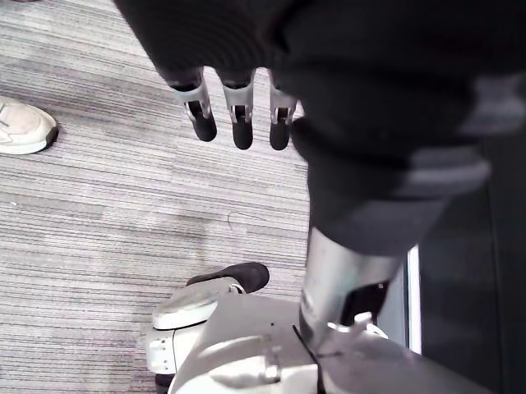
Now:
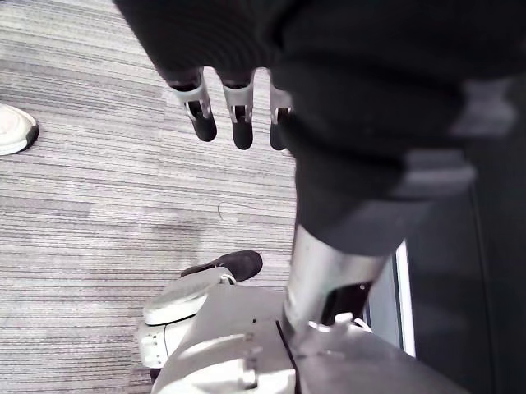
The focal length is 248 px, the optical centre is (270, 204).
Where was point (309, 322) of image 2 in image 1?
moved
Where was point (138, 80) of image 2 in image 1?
[158, 86]
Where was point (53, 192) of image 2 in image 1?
[68, 193]
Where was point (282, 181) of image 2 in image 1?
[294, 194]
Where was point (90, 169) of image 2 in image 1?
[106, 172]
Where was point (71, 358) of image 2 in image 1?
[75, 359]
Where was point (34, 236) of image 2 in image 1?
[47, 236]
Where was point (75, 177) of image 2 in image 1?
[90, 180]
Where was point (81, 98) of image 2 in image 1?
[101, 101]
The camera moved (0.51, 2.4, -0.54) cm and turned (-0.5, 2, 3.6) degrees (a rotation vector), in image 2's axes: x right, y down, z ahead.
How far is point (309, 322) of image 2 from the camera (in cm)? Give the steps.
Match in image 1: it moved, so can't triangulate
Depth by eye ≈ 10.1 cm
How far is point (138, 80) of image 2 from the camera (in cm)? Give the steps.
Match in image 1: (158, 86)
Lens distortion: small
With the camera's turn undone = (158, 86) rotated by (0.5, -2, -3.6) degrees = (139, 89)
Parallax in y = 89 - 80 = 9 px, too small to triangulate
Depth by eye ≈ 59.7 cm
